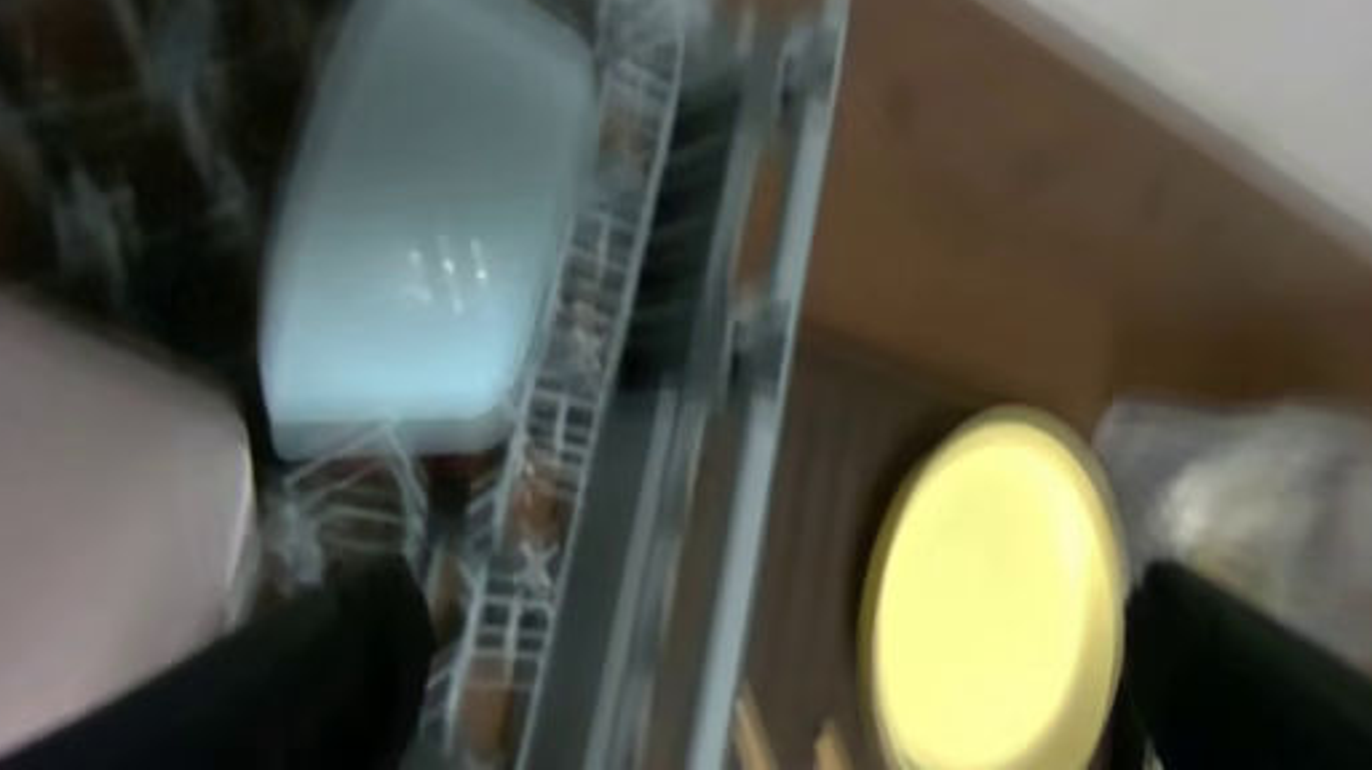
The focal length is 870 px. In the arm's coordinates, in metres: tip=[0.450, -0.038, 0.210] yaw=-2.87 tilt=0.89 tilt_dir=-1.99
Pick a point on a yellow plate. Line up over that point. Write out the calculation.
Yellow plate: pixel (998, 578)
Spot straight below the gripper: (340, 505)
Error right in the image ≈ 0.313 m
Error up in the image ≈ -0.044 m
Image right, in the arm's axes = (cos(yaw), sin(yaw)) = (cos(-2.87), sin(-2.87)) = (-0.963, -0.268)
Image up, in the arm's axes = (-sin(yaw), cos(yaw)) = (0.268, -0.963)
Move = error right × image right + error up × image up = 0.313 × (-0.963, -0.268) + (-0.044) × (0.268, -0.963) = (-0.313, -0.042) m
Target = tip + move = (0.450, -0.038) + (-0.313, -0.042) = (0.137, -0.080) m
Distance to move = √((-0.313)² + (-0.042)²) = 0.316 m
Lined up already (within 0.02 m)? 0.316 ≥ 0.02, so no
